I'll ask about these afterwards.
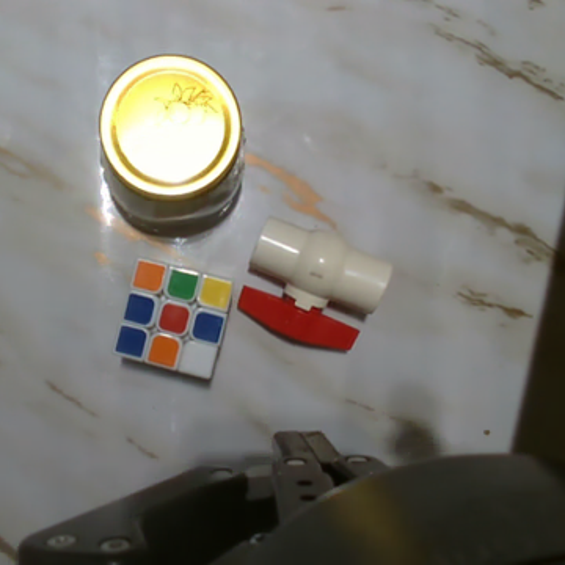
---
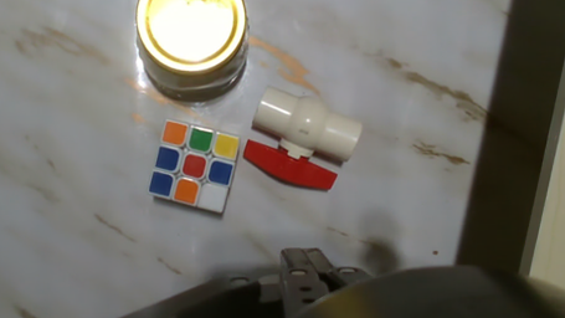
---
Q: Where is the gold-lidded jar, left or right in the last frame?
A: left
